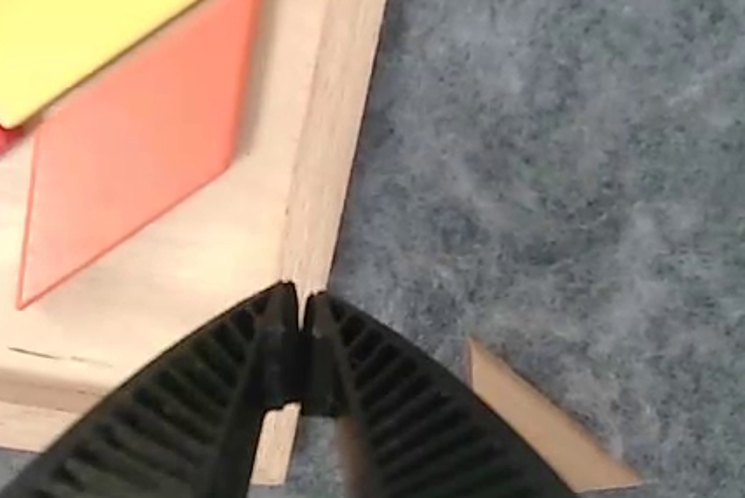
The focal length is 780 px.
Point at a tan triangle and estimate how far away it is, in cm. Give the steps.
Position in the image: (553, 428)
Edge pixels: (466, 359), (613, 488)
Apparent size = √((613 − 466)² + (488 − 359)²) = 196 px
True size ≈ 4.1 cm
Distance = focal length × true size / apparent size = 780 × 4.1 / 196 = 16.3 cm
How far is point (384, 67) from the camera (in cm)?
15.3
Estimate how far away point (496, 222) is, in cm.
16.1
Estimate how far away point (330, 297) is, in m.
0.131
